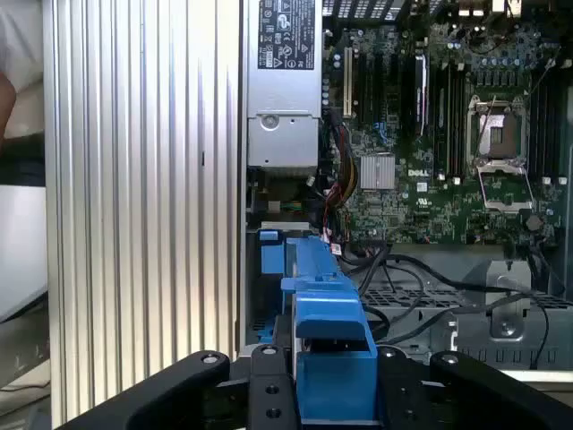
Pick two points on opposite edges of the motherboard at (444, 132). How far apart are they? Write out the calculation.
True span ≈ 28.0 cm
Endpoints: (442, 243), (447, 23)
Span in the image = √((447 - 442)² + (243 - 23)²) = 220 px
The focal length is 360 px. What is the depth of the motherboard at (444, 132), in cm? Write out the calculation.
Distance from the camera = focal length · true span / span in the image = 360 · 28.0 / 220 = 45.8 cm
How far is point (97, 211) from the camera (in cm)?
47.5
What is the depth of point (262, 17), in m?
0.310
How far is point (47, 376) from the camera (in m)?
0.592
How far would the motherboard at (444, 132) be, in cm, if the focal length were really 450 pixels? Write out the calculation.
Distance from the camera = focal length · true span / span in the image = 450 · 28.0 / 220 = 57.3 cm
